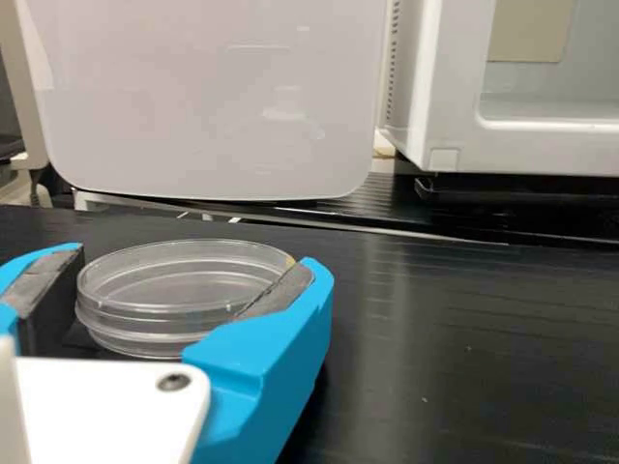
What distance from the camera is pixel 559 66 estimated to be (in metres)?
0.520

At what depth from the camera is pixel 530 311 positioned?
22.0cm

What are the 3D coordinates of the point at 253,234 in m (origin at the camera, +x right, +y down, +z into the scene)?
(-0.038, 0.002, 0.300)

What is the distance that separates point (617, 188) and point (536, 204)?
57mm

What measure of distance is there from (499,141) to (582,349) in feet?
0.499

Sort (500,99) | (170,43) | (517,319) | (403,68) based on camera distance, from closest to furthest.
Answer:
(517,319) → (170,43) → (403,68) → (500,99)

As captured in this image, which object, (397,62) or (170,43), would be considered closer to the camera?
(170,43)

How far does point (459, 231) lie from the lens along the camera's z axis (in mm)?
325

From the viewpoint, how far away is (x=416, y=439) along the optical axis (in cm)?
14.8

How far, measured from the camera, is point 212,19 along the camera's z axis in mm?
308

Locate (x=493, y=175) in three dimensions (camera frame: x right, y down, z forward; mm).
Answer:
(133, -40, 316)

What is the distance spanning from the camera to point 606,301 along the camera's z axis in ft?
0.753

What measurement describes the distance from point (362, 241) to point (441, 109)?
103mm

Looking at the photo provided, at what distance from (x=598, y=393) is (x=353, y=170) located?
0.747 ft

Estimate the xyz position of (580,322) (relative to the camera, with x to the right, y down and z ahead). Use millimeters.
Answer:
(132, 44, 213)

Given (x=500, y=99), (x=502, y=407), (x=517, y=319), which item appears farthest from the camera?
(x=500, y=99)

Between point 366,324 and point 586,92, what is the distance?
0.489 m

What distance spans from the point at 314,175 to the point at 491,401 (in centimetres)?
22.9

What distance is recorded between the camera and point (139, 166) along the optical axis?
0.358 m

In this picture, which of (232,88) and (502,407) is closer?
(502,407)

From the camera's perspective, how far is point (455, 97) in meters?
0.290

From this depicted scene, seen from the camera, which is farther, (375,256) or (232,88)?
(232,88)

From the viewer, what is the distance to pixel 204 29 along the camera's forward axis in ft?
1.020
